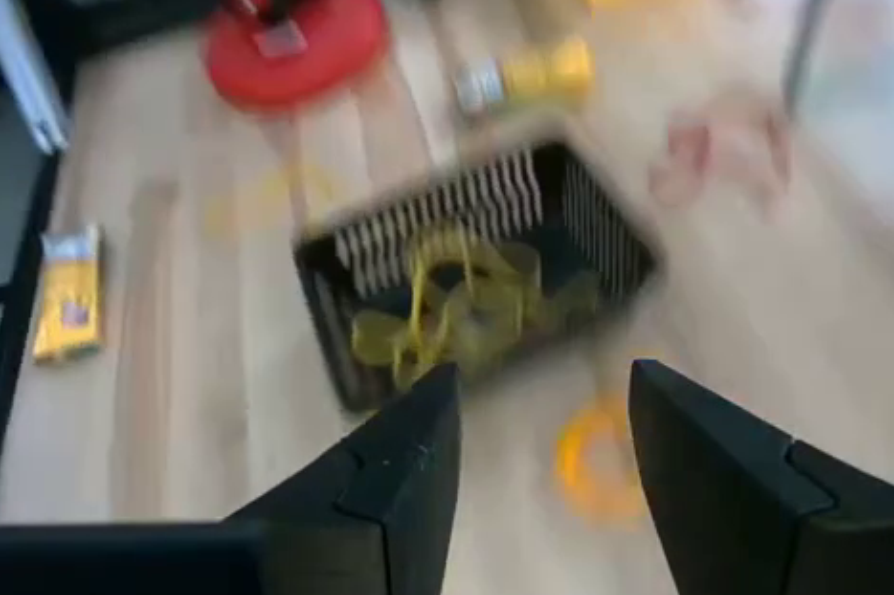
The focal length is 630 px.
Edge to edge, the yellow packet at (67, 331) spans 3.2 cm.
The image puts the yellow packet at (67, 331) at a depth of 36.1 cm.
